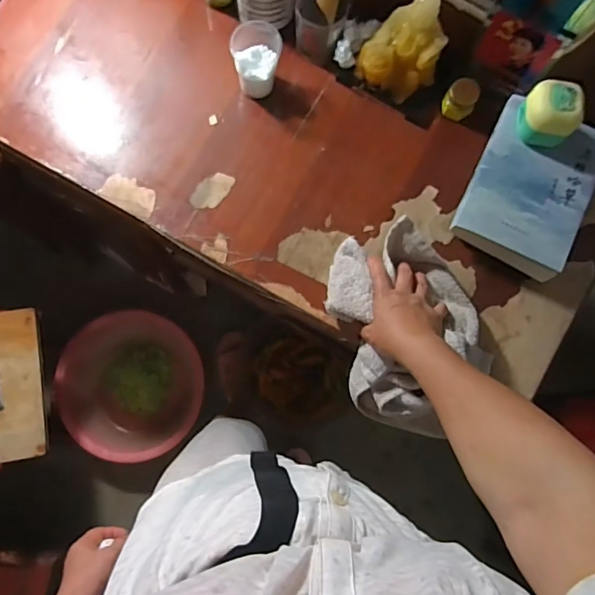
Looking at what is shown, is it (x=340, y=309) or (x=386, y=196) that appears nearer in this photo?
(x=340, y=309)

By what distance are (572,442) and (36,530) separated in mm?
1272

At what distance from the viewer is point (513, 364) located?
24.42 inches

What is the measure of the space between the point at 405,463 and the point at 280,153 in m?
0.848

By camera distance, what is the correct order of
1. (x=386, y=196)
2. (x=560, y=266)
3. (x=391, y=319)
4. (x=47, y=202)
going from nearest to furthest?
(x=391, y=319) < (x=560, y=266) < (x=386, y=196) < (x=47, y=202)

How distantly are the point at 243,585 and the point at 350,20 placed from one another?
2.228 ft

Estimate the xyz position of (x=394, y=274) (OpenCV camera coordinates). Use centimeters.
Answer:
(11.7, -2.5, 59.4)

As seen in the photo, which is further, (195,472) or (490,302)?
(490,302)

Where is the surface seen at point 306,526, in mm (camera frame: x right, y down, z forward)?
(7, 166, 327)

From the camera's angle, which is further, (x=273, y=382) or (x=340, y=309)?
(x=273, y=382)

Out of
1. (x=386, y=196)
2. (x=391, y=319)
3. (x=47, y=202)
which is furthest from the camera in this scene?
(x=47, y=202)

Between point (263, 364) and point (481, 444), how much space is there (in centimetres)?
89.4

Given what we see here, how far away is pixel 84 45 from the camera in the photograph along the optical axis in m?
0.701

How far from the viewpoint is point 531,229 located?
24.32 inches

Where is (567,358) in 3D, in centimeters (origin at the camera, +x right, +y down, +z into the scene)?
(69.6, 16.6, 126.6)

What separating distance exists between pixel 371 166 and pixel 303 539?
0.503 metres

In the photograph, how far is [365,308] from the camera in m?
0.582

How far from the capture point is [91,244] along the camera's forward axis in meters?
1.219

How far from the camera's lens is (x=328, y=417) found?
1232 mm

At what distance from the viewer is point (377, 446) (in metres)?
1.198

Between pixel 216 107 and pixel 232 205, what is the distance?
14.7 cm

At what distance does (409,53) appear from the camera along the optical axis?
662 millimetres

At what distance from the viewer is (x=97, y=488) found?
3.871ft
